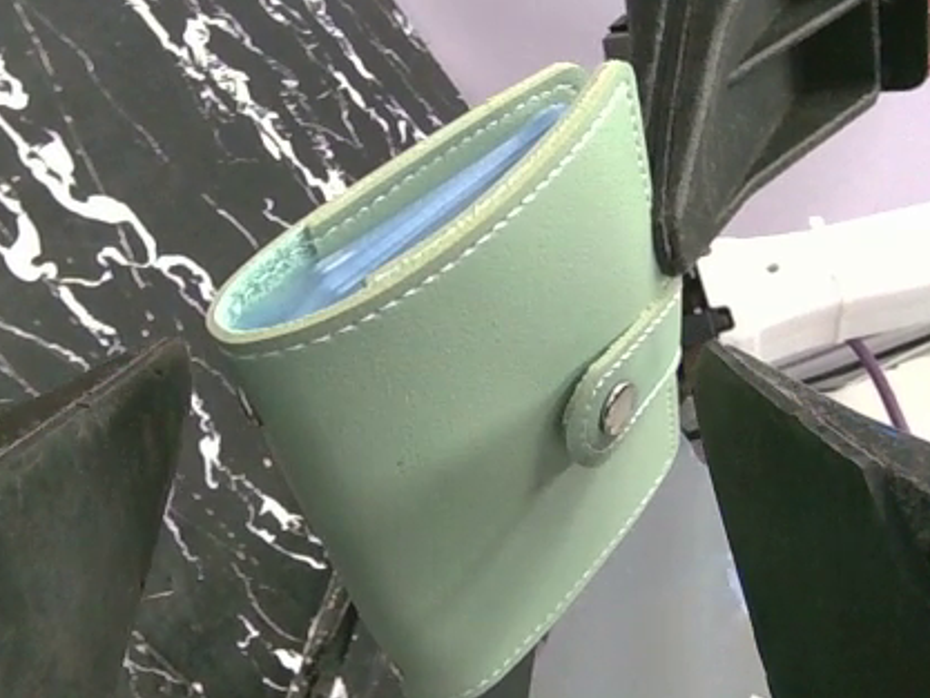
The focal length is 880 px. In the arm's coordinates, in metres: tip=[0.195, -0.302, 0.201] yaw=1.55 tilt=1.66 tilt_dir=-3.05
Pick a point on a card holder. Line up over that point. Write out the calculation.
Card holder: at (456, 346)
Where the gripper would land: (441, 361)
Offset right in the image ≈ -0.017 m
Offset up in the image ≈ -0.016 m
Image right, in the arm's axes = (cos(yaw), sin(yaw)) = (cos(1.55), sin(1.55)) = (0.021, 1.000)
Image up, in the arm's axes = (-sin(yaw), cos(yaw)) = (-1.000, 0.021)
Move = offset right × image right + offset up × image up = -0.017 × (0.021, 1.000) + (-0.016) × (-1.000, 0.021) = (0.016, -0.017) m
New position = tip + move = (0.195, -0.302) + (0.016, -0.017) = (0.211, -0.319) m
Distance to move = √(0.016² + (-0.017)²) = 0.023 m
Lined up before moving (within 0.02 m)? 0.023 ≥ 0.02, so no
